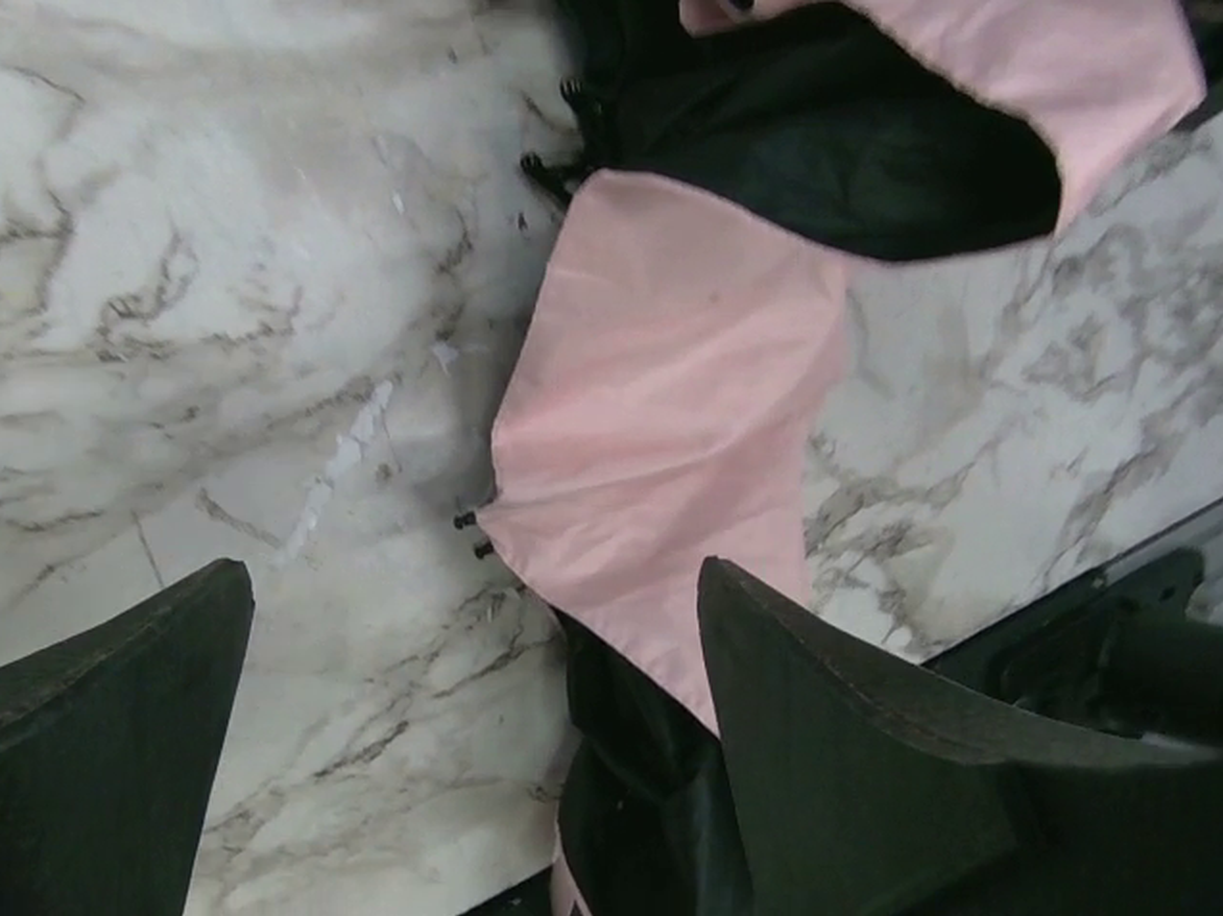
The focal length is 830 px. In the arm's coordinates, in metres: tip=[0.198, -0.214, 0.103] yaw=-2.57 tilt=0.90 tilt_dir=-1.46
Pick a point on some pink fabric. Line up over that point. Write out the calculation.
Pink fabric: at (682, 354)
Going straight down, the gripper lands at: (319, 512)
Gap right in the image ≈ 0.097 m
Gap up in the image ≈ 0.044 m
Image right, in the arm's axes = (cos(yaw), sin(yaw)) = (cos(-2.57), sin(-2.57)) = (-0.841, -0.541)
Image up, in the arm's axes = (-sin(yaw), cos(yaw)) = (0.541, -0.841)
Move = gap right × image right + gap up × image up = 0.097 × (-0.841, -0.541) + 0.044 × (0.541, -0.841) = (-0.058, -0.089) m
Goal = tip + move = (0.198, -0.214) + (-0.058, -0.089) = (0.140, -0.303) m
Length of the move = √((-0.058)² + (-0.089)²) = 0.106 m
Lined up before moving (within 0.02 m)? 0.106 ≥ 0.02, so no
